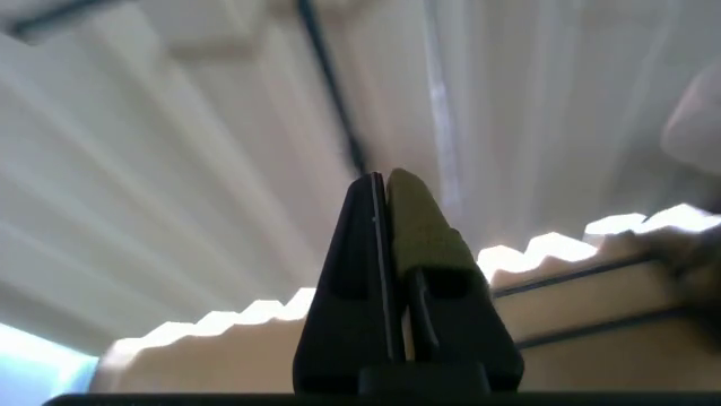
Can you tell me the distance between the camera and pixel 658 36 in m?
0.684

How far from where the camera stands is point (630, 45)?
0.690 meters

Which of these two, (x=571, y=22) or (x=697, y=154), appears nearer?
(x=571, y=22)

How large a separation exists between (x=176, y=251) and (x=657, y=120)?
1.292 metres

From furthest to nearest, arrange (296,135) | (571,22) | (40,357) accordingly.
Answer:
(40,357), (296,135), (571,22)

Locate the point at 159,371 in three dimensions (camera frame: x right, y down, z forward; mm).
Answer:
(-760, 640, 1386)

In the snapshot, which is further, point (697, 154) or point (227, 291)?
point (227, 291)

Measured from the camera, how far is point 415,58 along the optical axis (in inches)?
26.22

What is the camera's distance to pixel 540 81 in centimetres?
72.6

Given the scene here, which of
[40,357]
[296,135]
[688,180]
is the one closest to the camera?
[296,135]

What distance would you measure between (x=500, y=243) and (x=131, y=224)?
1.068 m

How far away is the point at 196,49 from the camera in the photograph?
618mm

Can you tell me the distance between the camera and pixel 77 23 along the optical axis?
1.908 ft

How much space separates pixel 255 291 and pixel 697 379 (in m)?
1.276

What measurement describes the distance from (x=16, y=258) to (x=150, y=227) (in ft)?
1.437

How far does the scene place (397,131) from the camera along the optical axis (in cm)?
82.1

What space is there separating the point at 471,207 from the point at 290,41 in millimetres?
629

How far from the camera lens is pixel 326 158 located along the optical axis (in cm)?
83.1

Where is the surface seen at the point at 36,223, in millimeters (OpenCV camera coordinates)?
(-828, 52, 932)

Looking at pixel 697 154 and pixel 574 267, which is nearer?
pixel 697 154

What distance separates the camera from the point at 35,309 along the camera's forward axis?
125.3cm

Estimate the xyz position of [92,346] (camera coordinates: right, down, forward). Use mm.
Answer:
(-1080, 579, 1467)

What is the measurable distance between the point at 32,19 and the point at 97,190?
401 millimetres
